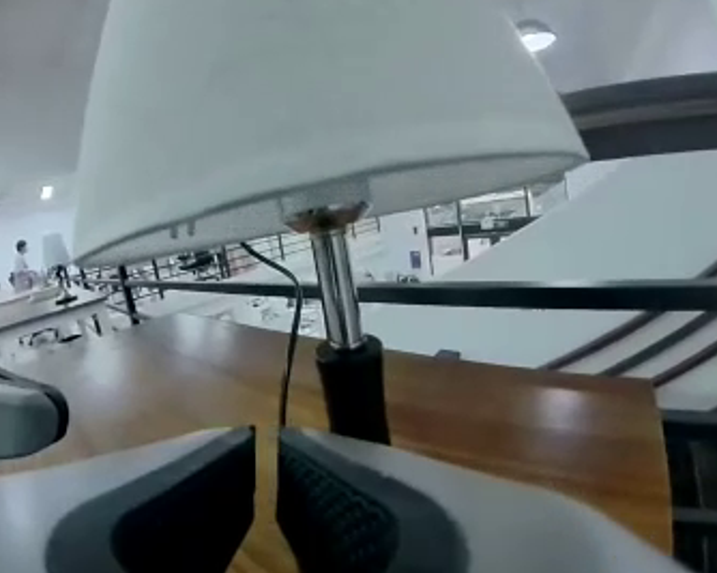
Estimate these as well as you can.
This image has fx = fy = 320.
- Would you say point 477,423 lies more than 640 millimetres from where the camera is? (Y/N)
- N
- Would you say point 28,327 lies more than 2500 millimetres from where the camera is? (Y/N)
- N
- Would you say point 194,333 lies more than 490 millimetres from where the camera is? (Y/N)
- Y
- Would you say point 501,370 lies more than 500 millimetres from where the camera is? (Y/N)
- N
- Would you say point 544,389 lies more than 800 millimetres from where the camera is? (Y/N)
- N
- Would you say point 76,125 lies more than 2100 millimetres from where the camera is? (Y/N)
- Y
